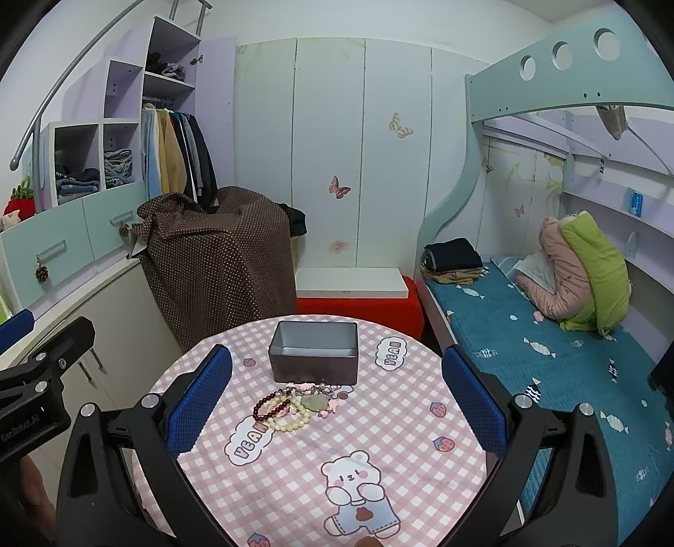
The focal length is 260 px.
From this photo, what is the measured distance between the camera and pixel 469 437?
29.0 cm

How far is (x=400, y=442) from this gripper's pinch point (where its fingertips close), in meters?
0.278

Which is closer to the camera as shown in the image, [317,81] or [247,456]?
[247,456]

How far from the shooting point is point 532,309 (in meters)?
1.049

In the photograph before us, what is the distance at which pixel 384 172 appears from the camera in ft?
4.541

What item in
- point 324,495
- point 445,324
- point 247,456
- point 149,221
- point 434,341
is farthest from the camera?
point 434,341

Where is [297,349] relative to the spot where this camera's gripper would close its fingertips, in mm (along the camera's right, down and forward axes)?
(-77, 110, 357)

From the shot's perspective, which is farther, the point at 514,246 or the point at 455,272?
the point at 514,246

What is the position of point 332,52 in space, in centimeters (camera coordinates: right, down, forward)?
(-2.7, -126.0, 108.4)

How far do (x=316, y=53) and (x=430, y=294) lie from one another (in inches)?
59.68

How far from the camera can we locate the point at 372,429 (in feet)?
1.071

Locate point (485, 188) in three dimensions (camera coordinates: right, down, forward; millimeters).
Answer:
(928, -530, 1369)

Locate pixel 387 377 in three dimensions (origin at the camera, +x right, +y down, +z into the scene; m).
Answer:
(0.088, 0.180, 0.423)

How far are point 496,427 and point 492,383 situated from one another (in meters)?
0.018

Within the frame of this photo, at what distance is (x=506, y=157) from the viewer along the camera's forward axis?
1.267 m

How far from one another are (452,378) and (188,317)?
3.608 ft

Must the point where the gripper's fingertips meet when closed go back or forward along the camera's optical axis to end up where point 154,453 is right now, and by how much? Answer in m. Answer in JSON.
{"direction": "back", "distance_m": 0.088}

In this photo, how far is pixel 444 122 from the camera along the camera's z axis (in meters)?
1.228

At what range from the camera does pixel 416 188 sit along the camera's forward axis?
4.624 feet

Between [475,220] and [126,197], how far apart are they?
186.3 cm

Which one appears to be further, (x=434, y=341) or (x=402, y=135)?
(x=434, y=341)

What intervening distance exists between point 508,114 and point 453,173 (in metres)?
0.567

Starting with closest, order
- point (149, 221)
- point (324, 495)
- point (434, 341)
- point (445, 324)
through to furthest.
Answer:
point (324, 495)
point (149, 221)
point (445, 324)
point (434, 341)

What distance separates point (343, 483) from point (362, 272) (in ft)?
4.391

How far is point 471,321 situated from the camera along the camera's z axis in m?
1.009

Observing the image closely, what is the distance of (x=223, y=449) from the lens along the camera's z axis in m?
0.281

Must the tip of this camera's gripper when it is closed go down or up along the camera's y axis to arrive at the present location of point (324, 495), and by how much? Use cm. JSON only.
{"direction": "down", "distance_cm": 23.4}
